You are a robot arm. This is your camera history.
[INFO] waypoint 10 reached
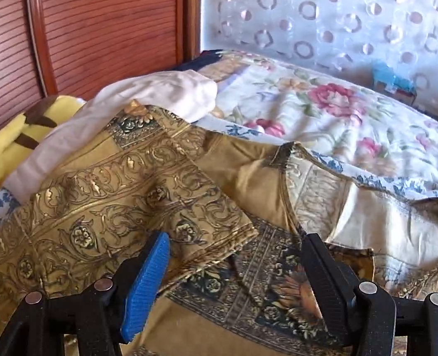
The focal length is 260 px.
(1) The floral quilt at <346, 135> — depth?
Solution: The z-distance from the camera to the floral quilt at <346, 135> is 74.0 cm.
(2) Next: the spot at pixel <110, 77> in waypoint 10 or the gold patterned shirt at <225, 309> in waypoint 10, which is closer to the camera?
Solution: Of the gold patterned shirt at <225, 309> in waypoint 10 and the spot at pixel <110, 77> in waypoint 10, the one nearer the lens is the gold patterned shirt at <225, 309> in waypoint 10.
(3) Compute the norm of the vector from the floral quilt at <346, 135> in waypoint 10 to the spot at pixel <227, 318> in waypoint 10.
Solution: The Euclidean distance from the floral quilt at <346, 135> in waypoint 10 to the spot at pixel <227, 318> in waypoint 10 measures 75.8 cm.
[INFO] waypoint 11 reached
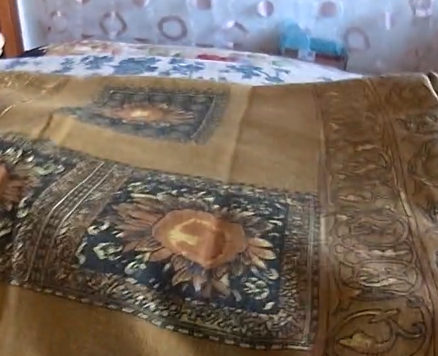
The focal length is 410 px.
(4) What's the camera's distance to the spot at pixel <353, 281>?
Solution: The spot at pixel <353, 281> has a depth from the camera of 13.2 cm.
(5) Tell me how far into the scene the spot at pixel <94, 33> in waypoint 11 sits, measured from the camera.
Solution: The estimated depth of the spot at pixel <94, 33> in waypoint 11 from the camera is 210.1 cm.
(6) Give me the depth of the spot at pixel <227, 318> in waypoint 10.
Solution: The camera sees the spot at pixel <227, 318> in waypoint 10 at a depth of 13.8 cm.
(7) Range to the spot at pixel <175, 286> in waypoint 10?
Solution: From the lens, the spot at pixel <175, 286> in waypoint 10 is about 15.3 cm away.
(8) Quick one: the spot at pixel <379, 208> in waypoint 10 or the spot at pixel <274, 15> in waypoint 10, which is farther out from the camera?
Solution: Of the spot at pixel <274, 15> in waypoint 10 and the spot at pixel <379, 208> in waypoint 10, the more distant from the viewpoint is the spot at pixel <274, 15> in waypoint 10.
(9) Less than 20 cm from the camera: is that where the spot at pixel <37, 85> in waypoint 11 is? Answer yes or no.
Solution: no
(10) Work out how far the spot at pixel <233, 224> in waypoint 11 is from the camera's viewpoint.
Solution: The camera depth at the spot at pixel <233, 224> in waypoint 11 is 16.0 cm.
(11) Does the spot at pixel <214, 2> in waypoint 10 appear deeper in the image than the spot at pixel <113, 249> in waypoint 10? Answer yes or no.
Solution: yes
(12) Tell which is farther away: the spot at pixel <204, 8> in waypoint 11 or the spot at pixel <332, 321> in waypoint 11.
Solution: Of the spot at pixel <204, 8> in waypoint 11 and the spot at pixel <332, 321> in waypoint 11, the one with the larger depth is the spot at pixel <204, 8> in waypoint 11.
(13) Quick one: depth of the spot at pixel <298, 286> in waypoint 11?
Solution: By my estimate, the spot at pixel <298, 286> in waypoint 11 is 13.1 cm from the camera.
